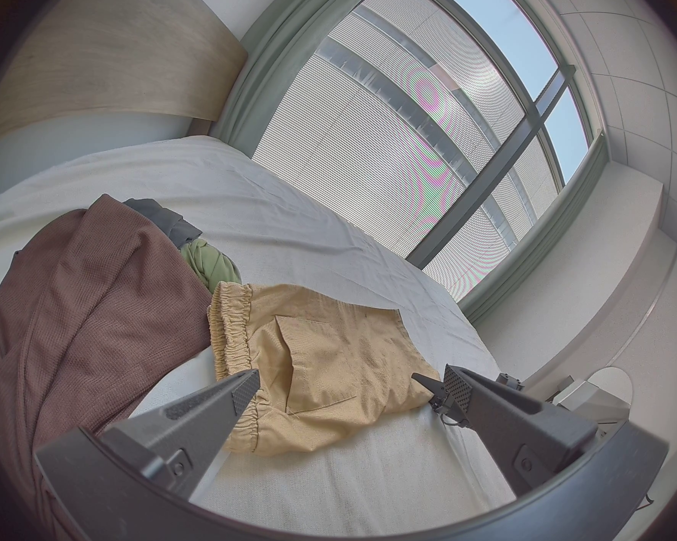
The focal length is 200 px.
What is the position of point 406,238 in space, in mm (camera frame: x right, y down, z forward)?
(512, -243, 1431)

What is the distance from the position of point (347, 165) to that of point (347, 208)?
267 millimetres

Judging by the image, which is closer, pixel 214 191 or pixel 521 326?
pixel 214 191

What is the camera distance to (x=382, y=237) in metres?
1.395

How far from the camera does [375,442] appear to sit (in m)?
0.228

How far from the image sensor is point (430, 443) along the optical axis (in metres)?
0.266

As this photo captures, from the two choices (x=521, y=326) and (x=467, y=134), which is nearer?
(x=467, y=134)

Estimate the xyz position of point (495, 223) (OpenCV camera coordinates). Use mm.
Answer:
(1279, -389, 1316)

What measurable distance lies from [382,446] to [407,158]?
135.7cm

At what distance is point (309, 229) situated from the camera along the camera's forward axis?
2.188ft

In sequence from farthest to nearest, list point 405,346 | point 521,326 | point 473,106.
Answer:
point 521,326, point 473,106, point 405,346

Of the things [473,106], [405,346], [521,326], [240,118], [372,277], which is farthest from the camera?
[521,326]

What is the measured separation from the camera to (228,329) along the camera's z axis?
161 mm

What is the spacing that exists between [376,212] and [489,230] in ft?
3.234

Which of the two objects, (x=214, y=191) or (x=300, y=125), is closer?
(x=214, y=191)

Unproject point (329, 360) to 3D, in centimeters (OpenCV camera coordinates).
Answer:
(-1.4, 13.1, 27.2)

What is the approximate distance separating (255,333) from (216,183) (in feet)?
1.696

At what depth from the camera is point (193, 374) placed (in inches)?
5.84

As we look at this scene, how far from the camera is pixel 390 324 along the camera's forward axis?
496mm

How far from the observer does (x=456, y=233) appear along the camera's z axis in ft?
4.403

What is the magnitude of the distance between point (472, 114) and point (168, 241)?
5.506 feet

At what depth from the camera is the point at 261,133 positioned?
0.875 meters

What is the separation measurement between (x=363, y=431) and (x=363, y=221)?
1.219 metres
